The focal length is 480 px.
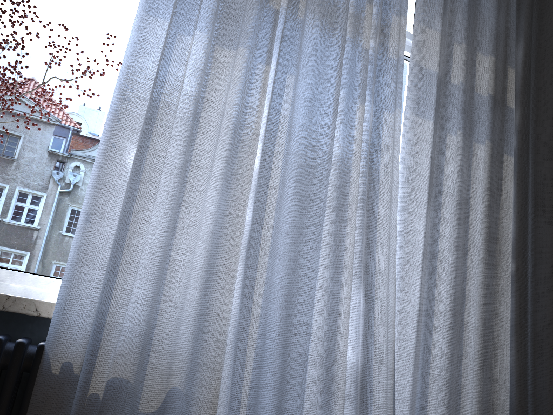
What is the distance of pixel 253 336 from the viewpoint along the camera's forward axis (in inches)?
46.7

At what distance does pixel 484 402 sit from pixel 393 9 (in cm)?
128

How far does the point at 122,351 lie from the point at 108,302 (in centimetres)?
13

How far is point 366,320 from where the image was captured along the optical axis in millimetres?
1301

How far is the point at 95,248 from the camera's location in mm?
1132

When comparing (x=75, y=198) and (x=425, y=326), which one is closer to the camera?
(x=425, y=326)

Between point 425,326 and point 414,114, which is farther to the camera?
point 414,114

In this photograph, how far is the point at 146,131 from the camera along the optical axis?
1.19 metres

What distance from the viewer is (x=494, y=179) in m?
1.66

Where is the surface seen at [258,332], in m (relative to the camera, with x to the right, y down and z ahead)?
(-0.05, 0.29, 1.20)

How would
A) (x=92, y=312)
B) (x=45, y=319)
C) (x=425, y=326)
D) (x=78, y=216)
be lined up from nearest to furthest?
1. (x=92, y=312)
2. (x=45, y=319)
3. (x=425, y=326)
4. (x=78, y=216)

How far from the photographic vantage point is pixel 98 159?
119 cm

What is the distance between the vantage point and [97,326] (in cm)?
107

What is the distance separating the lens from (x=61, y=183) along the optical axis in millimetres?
1505

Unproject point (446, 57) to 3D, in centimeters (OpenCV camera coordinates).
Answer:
(58, -54, 165)

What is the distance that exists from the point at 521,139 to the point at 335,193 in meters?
0.80

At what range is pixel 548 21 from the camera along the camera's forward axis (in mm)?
1929

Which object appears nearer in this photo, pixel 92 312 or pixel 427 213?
pixel 92 312

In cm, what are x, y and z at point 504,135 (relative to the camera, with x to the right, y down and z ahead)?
(80, -28, 168)

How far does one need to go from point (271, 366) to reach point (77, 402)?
46 centimetres

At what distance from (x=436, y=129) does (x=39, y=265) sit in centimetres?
132

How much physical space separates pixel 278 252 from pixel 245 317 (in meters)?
0.21

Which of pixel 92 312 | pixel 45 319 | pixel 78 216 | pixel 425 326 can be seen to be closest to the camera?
pixel 92 312
